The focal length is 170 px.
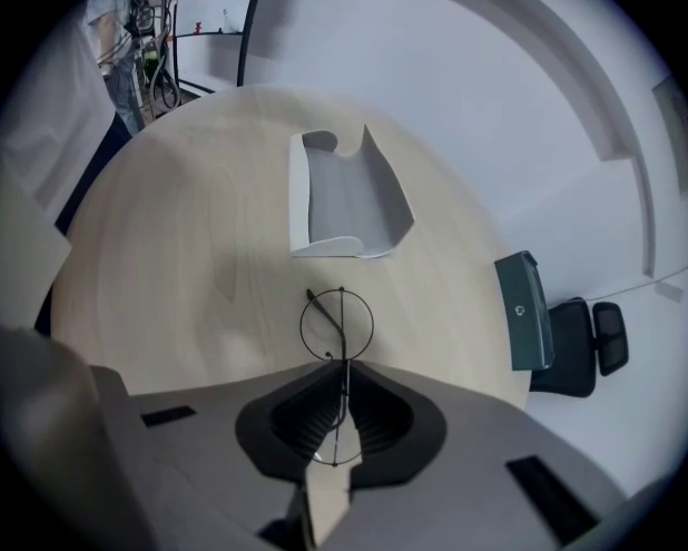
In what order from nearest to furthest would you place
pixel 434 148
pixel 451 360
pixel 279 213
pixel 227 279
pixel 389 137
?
pixel 227 279, pixel 279 213, pixel 451 360, pixel 389 137, pixel 434 148

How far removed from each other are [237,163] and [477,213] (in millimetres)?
522

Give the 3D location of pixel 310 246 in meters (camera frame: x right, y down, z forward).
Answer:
(-0.028, -0.024, 0.134)

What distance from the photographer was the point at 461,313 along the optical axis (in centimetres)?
20.2

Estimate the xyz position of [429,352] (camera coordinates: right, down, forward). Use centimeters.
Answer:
(9.2, 8.3, 16.1)

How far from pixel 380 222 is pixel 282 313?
14.5 centimetres

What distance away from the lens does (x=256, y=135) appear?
169mm

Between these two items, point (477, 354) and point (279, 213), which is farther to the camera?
point (477, 354)

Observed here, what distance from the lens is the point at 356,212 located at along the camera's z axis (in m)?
0.182

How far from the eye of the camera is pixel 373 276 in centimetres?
16.4

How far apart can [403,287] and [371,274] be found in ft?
0.135

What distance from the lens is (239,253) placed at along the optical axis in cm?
12.3

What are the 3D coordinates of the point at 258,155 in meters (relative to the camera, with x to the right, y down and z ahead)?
(-0.099, -0.140, 0.160)

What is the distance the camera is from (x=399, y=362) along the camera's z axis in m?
0.144

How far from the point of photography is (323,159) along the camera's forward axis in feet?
0.627

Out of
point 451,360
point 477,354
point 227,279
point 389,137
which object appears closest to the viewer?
point 227,279

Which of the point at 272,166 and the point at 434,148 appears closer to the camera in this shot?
the point at 272,166

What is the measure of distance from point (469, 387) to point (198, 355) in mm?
298

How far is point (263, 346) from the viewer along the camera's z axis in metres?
0.109

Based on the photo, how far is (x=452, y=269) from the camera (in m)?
0.224

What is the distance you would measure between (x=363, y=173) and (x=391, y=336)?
208 mm

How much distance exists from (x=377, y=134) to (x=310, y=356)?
407 mm
